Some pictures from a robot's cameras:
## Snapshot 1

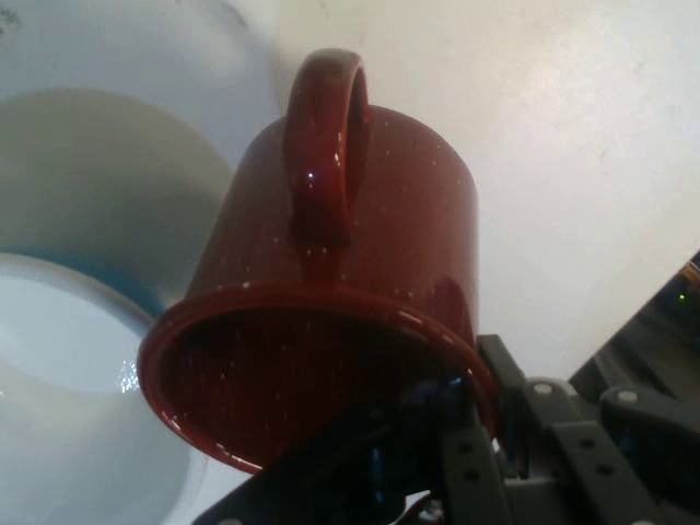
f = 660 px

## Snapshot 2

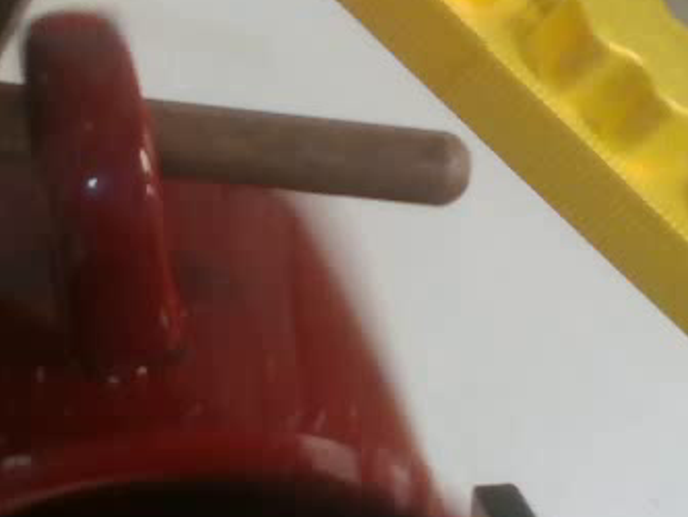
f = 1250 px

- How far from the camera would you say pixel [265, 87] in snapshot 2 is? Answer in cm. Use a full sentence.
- Along the camera's viewing axis, pixel [265, 87] in snapshot 2 is 44.8cm out.
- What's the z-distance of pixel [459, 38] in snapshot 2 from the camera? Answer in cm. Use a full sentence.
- Looking through the camera, pixel [459, 38] in snapshot 2 is about 79.4cm away.
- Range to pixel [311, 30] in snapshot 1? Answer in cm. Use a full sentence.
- The scene depth at pixel [311, 30] in snapshot 1 is 26.9cm.
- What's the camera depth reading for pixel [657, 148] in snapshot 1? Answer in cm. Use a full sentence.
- The range from the camera to pixel [657, 148] in snapshot 1 is 30.1cm.
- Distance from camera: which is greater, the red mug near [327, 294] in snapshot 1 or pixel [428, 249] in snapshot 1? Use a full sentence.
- Seen from the camera, of the red mug near [327, 294] in snapshot 1 and pixel [428, 249] in snapshot 1 the further one is pixel [428, 249] in snapshot 1.
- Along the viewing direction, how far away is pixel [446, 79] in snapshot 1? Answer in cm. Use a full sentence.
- Pixel [446, 79] in snapshot 1 lies at roughly 28.1cm from the camera.
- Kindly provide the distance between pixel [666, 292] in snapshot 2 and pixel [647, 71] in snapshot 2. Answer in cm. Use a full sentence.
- The vector from pixel [666, 292] in snapshot 2 to pixel [647, 71] in snapshot 2 has a length of 13.4cm.
